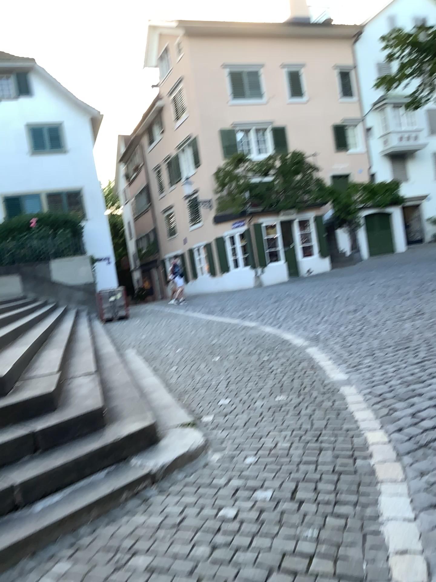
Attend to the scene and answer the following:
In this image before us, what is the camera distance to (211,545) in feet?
7.25

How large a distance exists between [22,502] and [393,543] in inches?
74.5

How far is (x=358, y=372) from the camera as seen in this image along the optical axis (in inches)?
186

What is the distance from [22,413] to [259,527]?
189 centimetres

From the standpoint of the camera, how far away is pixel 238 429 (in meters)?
3.67

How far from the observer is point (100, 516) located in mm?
2604

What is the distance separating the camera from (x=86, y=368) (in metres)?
4.83

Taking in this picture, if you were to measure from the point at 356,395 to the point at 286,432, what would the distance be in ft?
3.01

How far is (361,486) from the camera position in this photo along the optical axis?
8.54 feet

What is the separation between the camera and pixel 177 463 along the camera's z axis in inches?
123

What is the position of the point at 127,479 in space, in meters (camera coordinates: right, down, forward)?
(-0.52, 1.13, 2.83)

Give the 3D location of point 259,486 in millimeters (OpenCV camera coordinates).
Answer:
(235, 1131, 2725)

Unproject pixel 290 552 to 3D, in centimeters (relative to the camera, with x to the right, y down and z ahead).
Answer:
(32, 115, 209)

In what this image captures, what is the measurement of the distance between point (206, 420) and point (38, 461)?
1.44 metres

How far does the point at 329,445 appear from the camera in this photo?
10.4 ft

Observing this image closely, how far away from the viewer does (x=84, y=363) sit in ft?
16.3
